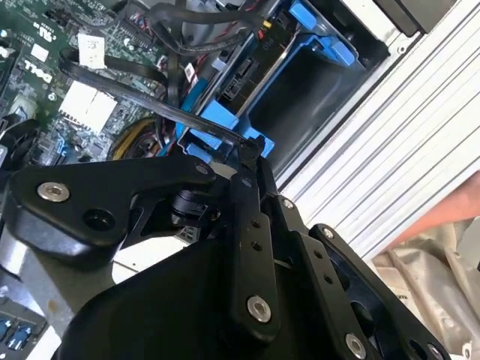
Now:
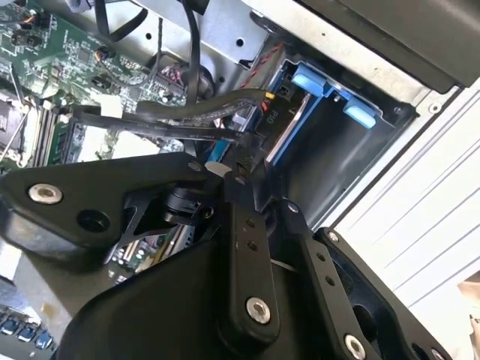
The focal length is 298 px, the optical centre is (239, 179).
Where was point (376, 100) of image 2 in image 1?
[356, 40]
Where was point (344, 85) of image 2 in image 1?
[332, 22]
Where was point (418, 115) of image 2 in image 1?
[389, 55]
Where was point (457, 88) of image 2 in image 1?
[419, 33]
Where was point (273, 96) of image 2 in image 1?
[270, 25]
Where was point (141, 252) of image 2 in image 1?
hidden
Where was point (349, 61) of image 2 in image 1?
out of view
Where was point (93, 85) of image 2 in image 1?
[44, 21]
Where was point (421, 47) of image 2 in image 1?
out of view
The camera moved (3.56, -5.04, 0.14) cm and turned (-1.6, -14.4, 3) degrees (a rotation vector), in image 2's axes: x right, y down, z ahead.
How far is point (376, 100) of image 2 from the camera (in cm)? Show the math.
Match in image 1: (356, 40)
Lens distortion: small
Corrected for the turn = (356, 40) rotated by (1.6, 14.4, -3) degrees = (447, -1)
Parallax in y = -1 - 100 = -101 px
Pixels from centre = -1 - 179 = -180 px
Depth = (focal length * move down - pixels from centre * move ahead) / parallax = (298 * (-5.04) - (-180) * 0.14) / (-101) = (-1501.92 - (-25.2)) / (-101) = -1476.72 / (-101) = 14.6 cm
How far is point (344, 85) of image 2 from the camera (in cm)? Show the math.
Match in image 1: (332, 22)
Lens distortion: small
Corrected for the turn = (332, 22) rotated by (1.6, 14.4, -3) degrees = (415, -16)
Parallax in y = -16 - 85 = -101 px
Pixels from centre = -16 - 179 = -195 px
Depth = (focal length * move down - pixels from centre * move ahead) / parallax = (298 * (-5.04) - (-195) * 0.14) / (-101) = (-1501.92 - (-27.3)) / (-101) = -1474.62 / (-101) = 14.6 cm
